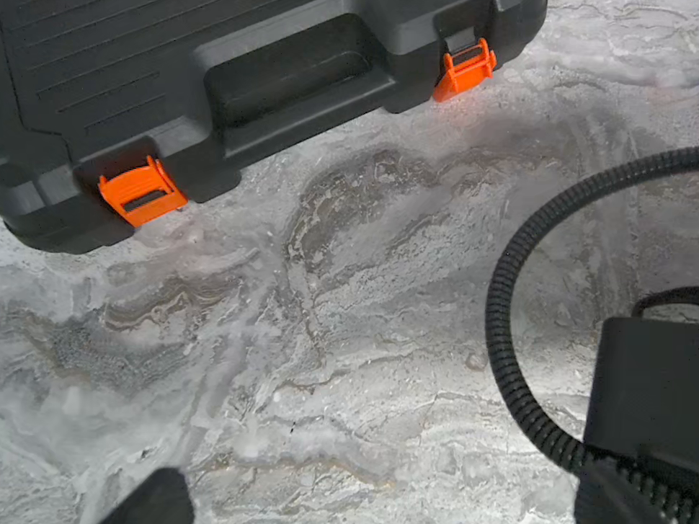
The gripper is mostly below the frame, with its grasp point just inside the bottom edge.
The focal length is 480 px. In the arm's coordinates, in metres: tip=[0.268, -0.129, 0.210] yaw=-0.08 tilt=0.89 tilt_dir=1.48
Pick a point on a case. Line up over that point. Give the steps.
Case: pixel (148, 65)
Going straight down, the gripper lands at: (379, 471)
Error right in the picture ≈ -0.136 m
Error up in the picture ≈ 0.205 m
Picture right, in the arm's axes = (cos(yaw), sin(yaw)) = (cos(-0.08), sin(-0.08)) = (0.997, -0.080)
Picture up, in the arm's axes = (-sin(yaw), cos(yaw)) = (0.080, 0.997)
Move = error right * picture right + error up * picture up = -0.136 * (0.997, -0.080) + 0.205 * (0.080, 0.997) = (-0.119, 0.215) m
Target = tip + move = (0.268, -0.129) + (-0.119, 0.215) = (0.149, 0.086) m
Distance to move = sqrt((-0.119)^2 + 0.215^2) = 0.246 m
Lined up to begin with (within 0.02 m)? 0.246 >= 0.02, so no
